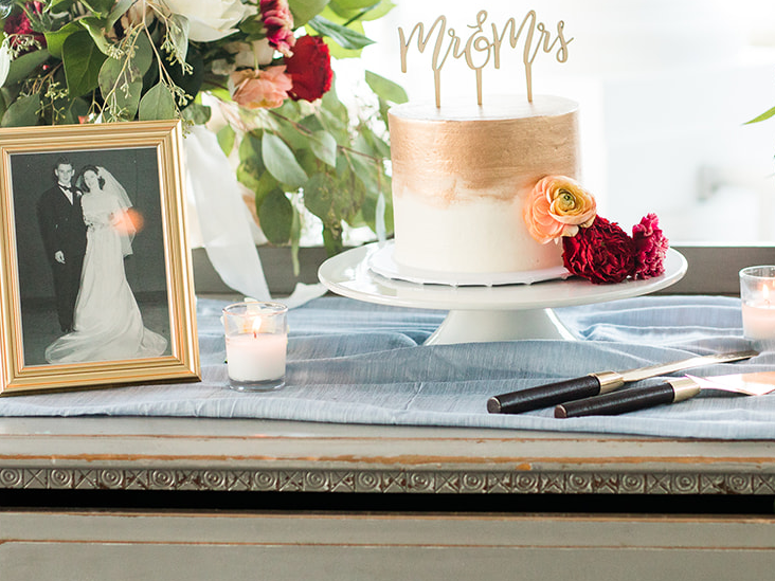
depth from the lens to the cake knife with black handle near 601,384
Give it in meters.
Roughly 1.44 m from the viewpoint.

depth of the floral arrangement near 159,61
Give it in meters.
Roughly 1.55 m from the viewpoint.

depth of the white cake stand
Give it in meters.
Roughly 1.48 m from the viewpoint.

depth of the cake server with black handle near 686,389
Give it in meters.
Roughly 1.43 m from the viewpoint.

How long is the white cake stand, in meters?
About 0.30 m, I think.

